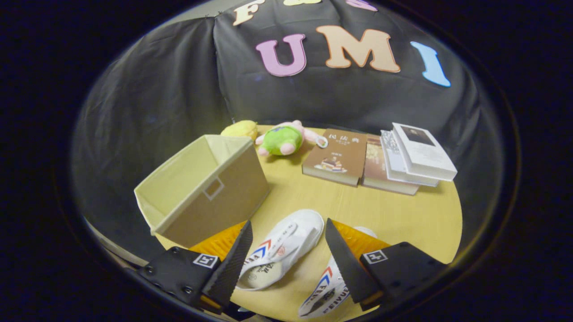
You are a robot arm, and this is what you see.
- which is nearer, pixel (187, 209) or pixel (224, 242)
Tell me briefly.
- Of pixel (187, 209) and pixel (224, 242), the one in front from the camera's view is pixel (224, 242).
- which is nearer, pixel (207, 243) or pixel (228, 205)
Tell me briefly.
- Of pixel (207, 243) and pixel (228, 205), the one in front from the camera's view is pixel (207, 243).
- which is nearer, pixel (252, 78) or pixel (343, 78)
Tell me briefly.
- Of pixel (252, 78) and pixel (343, 78), the one in front from the camera's view is pixel (343, 78).
